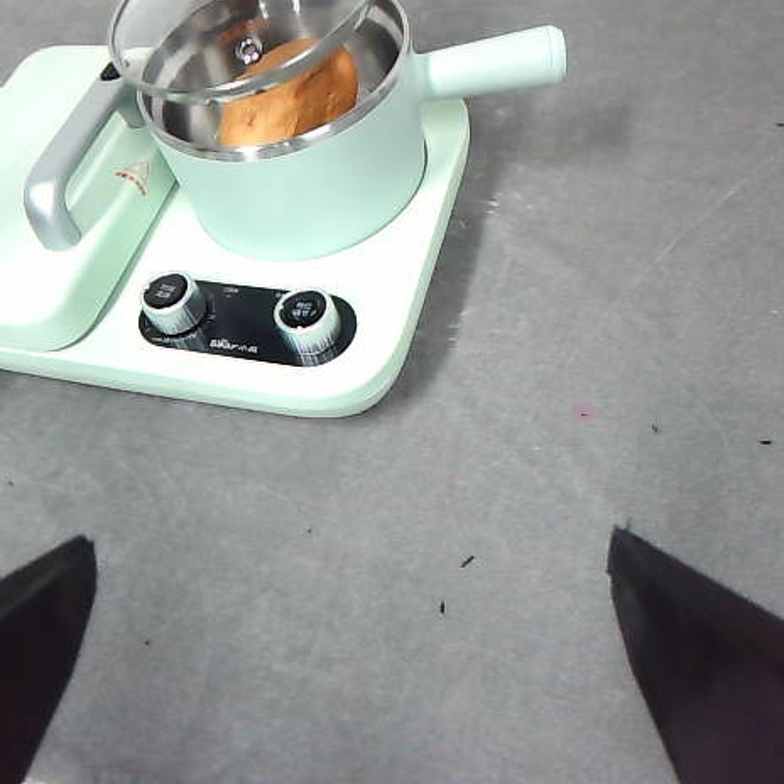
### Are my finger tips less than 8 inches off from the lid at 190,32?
no

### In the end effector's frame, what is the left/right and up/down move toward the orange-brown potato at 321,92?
left by 16 millimetres, then up by 66 millimetres

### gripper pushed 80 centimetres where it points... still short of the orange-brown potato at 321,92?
no

